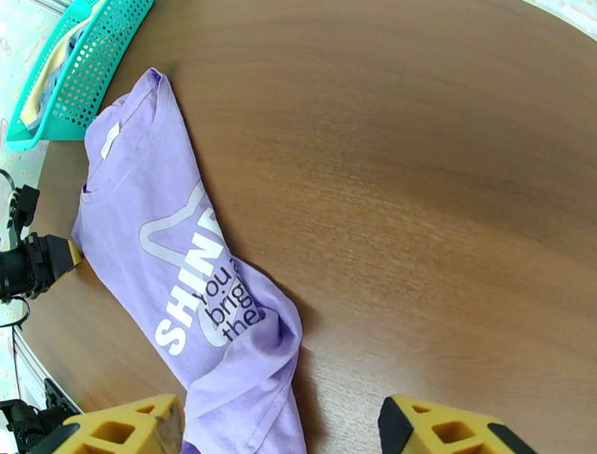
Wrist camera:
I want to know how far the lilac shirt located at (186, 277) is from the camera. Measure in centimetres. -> around 27.9 cm
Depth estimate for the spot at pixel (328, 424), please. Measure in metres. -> around 0.240 m
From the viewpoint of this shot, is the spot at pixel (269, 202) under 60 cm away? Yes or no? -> yes
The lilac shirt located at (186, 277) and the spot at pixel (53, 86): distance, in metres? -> around 0.473 m
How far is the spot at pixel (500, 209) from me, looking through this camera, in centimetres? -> around 20.4 cm
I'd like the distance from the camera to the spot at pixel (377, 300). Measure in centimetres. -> around 23.5 cm
